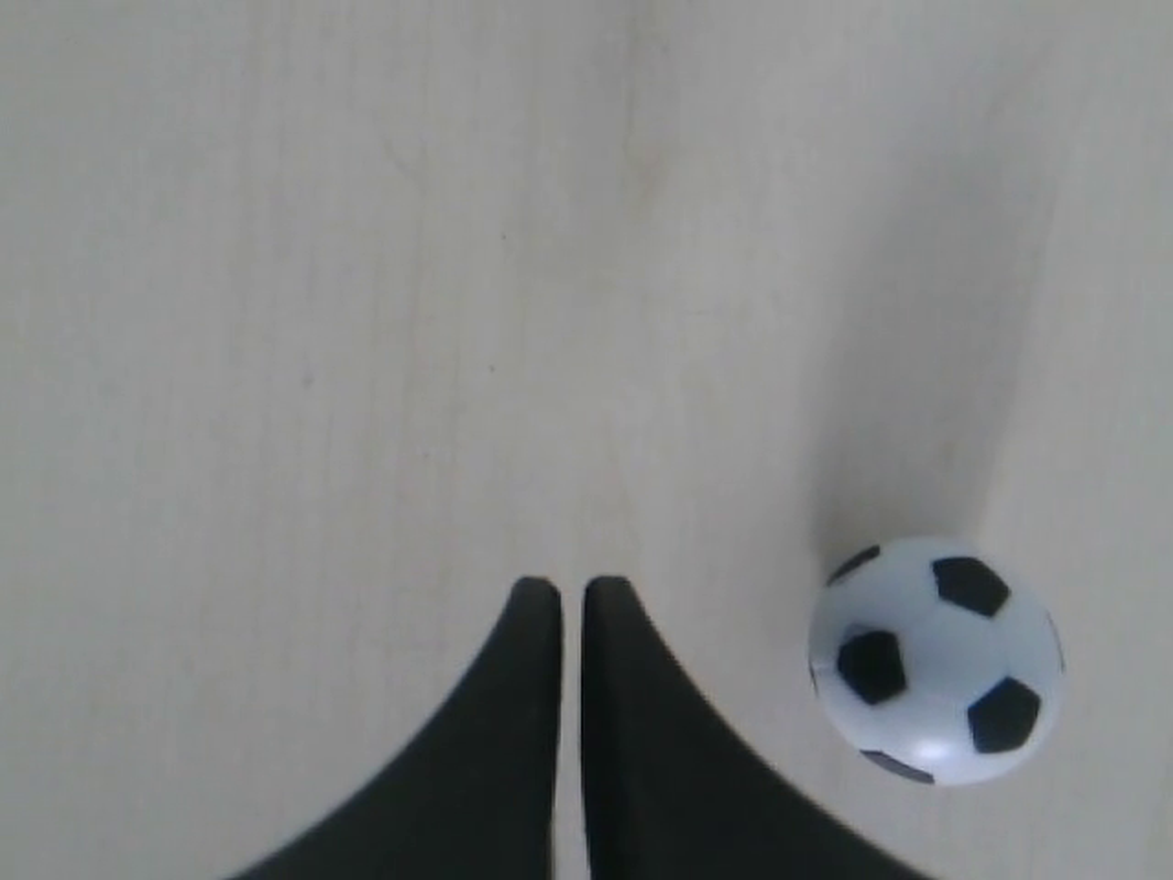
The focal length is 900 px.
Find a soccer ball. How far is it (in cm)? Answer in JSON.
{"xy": [937, 660], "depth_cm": 12.0}
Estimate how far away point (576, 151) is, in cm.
13.6
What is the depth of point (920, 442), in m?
0.151
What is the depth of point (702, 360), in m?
0.144
